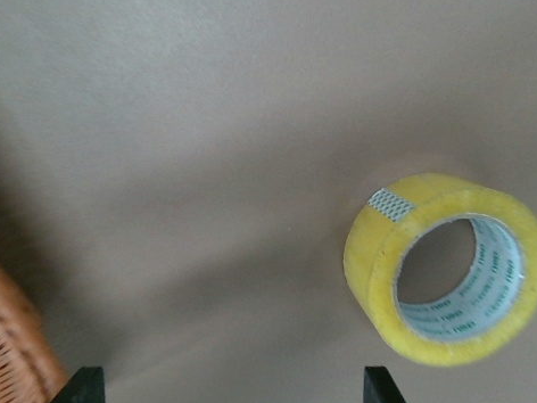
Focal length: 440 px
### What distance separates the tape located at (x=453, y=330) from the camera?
27.5 centimetres

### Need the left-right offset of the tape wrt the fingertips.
Right: 12.9 centimetres

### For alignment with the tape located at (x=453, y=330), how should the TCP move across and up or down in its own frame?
Right: 12.9 centimetres and down: 2.3 centimetres

